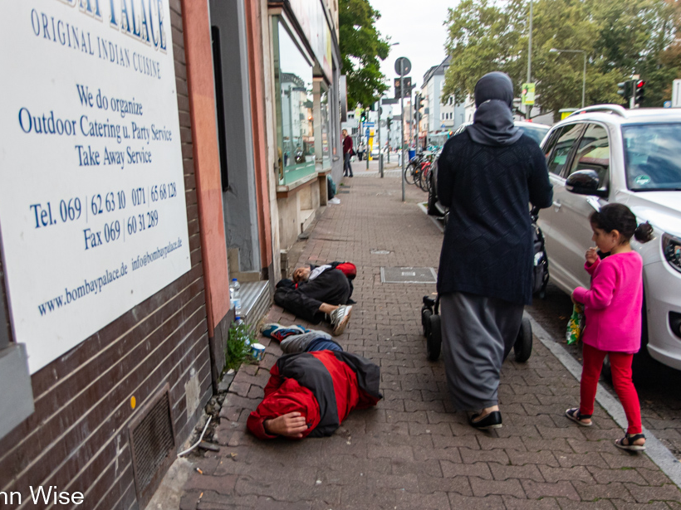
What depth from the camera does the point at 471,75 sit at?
159 feet

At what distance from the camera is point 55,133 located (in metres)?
2.02

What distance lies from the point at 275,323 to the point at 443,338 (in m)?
2.01

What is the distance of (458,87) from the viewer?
164ft

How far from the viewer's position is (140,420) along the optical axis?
278cm

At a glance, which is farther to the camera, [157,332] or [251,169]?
[251,169]

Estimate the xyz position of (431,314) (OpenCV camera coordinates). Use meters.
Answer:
(0.74, 0.49, 4.85)

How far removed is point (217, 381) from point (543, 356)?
8.72 feet

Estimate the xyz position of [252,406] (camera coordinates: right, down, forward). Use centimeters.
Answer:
(-57, 98, 381)

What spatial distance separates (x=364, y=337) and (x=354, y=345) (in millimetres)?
217

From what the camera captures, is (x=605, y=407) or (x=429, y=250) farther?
(x=429, y=250)

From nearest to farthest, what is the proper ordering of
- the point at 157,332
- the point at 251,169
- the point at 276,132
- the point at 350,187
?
the point at 157,332
the point at 251,169
the point at 276,132
the point at 350,187

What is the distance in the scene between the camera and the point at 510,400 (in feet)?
13.3

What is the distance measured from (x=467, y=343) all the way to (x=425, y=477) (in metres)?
0.89

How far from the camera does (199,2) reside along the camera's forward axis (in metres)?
3.79

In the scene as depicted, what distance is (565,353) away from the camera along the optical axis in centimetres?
496

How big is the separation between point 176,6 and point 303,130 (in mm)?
6709

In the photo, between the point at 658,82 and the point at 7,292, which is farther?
the point at 658,82

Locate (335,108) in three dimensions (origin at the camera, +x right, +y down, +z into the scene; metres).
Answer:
(-0.15, -4.88, 19.75)

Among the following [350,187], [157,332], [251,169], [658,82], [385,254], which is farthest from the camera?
[658,82]

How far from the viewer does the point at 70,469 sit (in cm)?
215

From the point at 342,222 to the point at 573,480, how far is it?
31.2 ft

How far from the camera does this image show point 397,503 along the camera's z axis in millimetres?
2886
